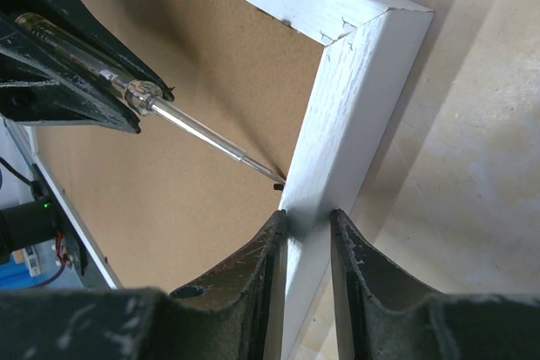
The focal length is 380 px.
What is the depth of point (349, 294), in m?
0.078
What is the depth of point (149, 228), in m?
0.289
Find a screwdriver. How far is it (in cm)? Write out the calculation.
Location: (137, 91)
Opposite edges: (140, 114), (160, 87)
Span in the image = √((160 − 140)² + (114 − 87)²) = 34 px
Real span ≈ 1.5 cm
Depth = focal length × real span / span in the image = 380 × 1.5 / 34 = 16.8 cm
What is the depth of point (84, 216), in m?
0.404
